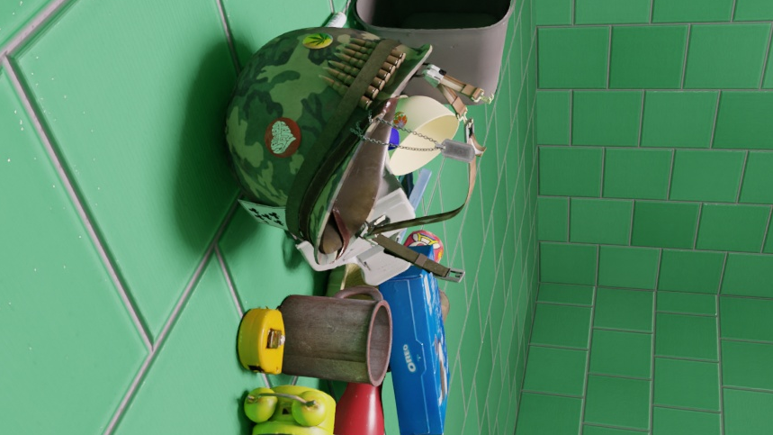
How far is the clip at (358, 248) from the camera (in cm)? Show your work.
Endpoints: (312, 269), (405, 192)
Actual size: about 12.7 cm
Size in pixels = sqrt((405 - 312)^2 + (269 - 192)^2) = 121 px
Focal length: about 830 px
Distance from the camera = focal length * actual size / size in pixels = 830 * 12.7 / 121 = 87.1 cm
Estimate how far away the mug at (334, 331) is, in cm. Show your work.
Endpoints: (284, 336), (391, 336)
Actual size: about 11.5 cm
Size in pixels = 391 - 284 = 107 px
Distance from the camera = focal length * actual size / size in pixels = 830 * 11.5 / 107 = 89.2 cm
